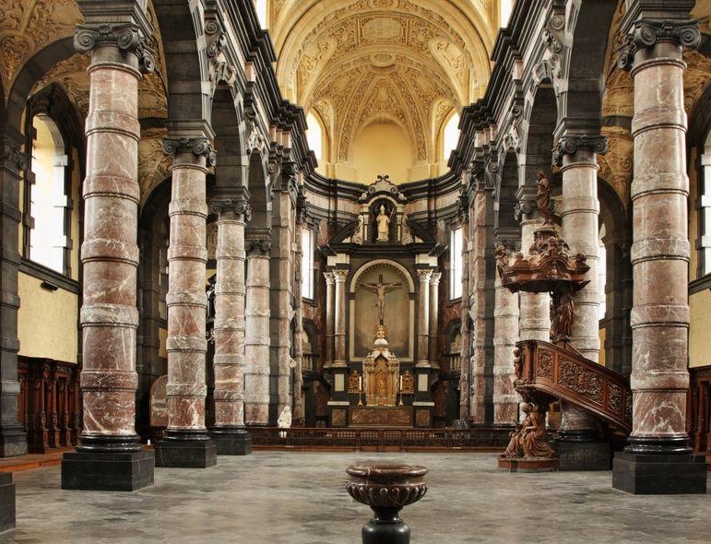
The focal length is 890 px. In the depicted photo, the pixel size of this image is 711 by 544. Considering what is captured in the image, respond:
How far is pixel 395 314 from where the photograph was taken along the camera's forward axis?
39768 mm

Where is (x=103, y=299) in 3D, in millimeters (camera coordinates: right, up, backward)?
(-3408, -372, -12165)

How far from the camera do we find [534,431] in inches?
634

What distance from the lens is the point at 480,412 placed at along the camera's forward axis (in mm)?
27029

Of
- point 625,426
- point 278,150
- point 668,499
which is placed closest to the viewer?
point 668,499

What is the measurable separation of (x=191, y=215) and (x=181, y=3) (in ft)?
12.3

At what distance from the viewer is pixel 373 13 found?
33467 millimetres

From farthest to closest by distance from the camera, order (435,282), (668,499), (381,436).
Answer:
(435,282) → (381,436) → (668,499)

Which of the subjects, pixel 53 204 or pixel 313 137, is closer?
pixel 53 204

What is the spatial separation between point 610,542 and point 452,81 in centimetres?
2886

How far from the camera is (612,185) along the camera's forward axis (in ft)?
93.9

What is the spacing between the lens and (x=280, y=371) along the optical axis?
2818 cm

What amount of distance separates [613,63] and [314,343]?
21553 mm

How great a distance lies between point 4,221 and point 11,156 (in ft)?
4.97

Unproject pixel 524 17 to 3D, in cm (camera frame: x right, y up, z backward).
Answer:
(393, 594, -2064)

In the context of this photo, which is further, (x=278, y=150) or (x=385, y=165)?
(x=385, y=165)

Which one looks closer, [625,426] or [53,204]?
[625,426]

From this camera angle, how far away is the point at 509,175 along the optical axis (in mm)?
24726

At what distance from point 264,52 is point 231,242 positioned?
5455mm

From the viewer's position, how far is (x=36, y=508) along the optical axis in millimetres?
10114

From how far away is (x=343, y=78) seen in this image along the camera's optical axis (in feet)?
126

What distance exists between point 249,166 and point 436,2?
1138cm

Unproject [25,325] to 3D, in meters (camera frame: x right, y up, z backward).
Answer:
(-8.08, -1.33, -22.07)
